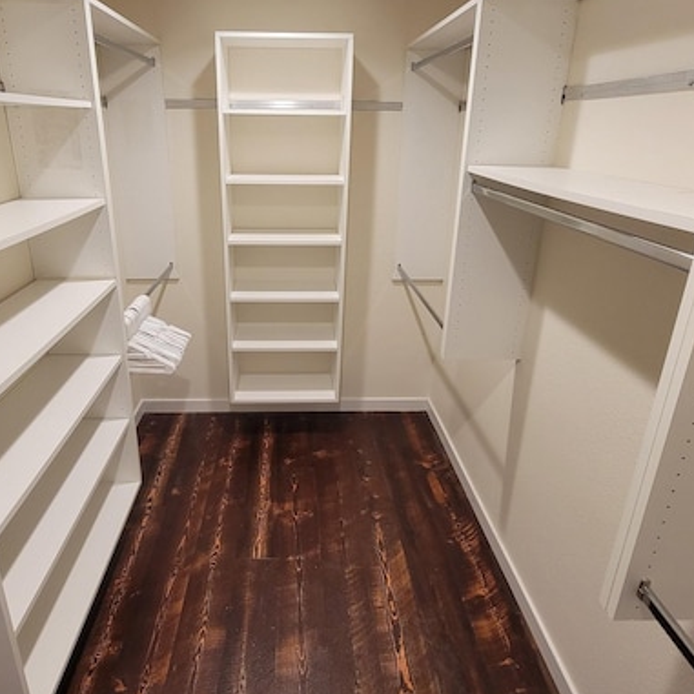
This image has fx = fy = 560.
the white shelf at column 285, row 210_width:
65.6 cm.
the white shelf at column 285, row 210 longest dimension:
193.0 cm.
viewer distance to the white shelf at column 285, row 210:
303.6 cm.
